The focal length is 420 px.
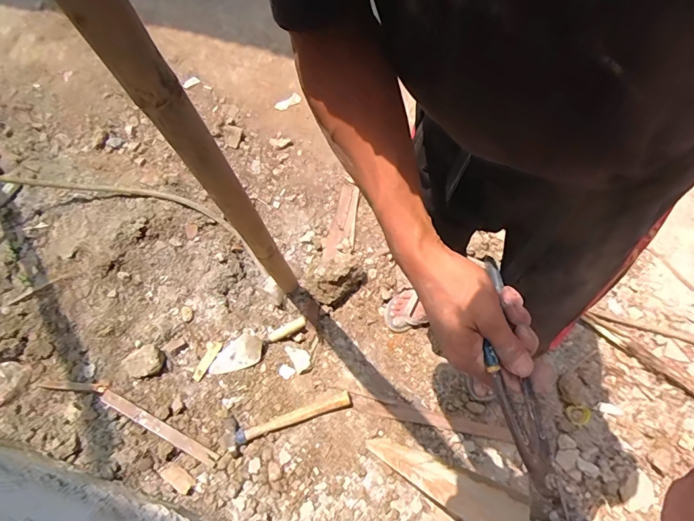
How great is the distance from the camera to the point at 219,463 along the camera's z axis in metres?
1.055

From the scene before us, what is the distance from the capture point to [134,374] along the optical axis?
3.930 feet

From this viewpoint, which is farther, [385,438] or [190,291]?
[190,291]

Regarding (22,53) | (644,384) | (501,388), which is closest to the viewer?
(501,388)

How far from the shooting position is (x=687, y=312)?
1141 millimetres

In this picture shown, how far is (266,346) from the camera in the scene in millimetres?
1228

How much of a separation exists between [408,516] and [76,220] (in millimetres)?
1297

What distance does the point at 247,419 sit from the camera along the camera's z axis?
1117 mm

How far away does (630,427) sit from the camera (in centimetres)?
107.3

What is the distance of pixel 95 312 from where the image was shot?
4.130 feet

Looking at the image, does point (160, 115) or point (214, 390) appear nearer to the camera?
point (160, 115)

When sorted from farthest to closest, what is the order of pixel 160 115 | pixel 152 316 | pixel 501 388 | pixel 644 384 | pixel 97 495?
1. pixel 152 316
2. pixel 644 384
3. pixel 97 495
4. pixel 160 115
5. pixel 501 388

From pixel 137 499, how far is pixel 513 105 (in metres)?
1.060

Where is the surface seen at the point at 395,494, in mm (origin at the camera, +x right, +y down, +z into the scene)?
(117, 563, 1017)

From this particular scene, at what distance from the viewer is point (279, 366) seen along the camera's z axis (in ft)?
3.910

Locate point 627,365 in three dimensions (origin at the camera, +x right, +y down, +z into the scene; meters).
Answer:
(0.752, 0.283, 1.137)

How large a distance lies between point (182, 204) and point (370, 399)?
0.865 metres

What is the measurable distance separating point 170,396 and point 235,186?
28.69 inches

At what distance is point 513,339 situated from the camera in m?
0.342

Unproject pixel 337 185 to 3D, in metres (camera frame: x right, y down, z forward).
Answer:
(-0.032, -0.258, 1.461)

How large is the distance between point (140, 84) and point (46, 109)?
5.768ft

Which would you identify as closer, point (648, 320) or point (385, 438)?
point (385, 438)

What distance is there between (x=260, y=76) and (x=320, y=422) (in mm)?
1232
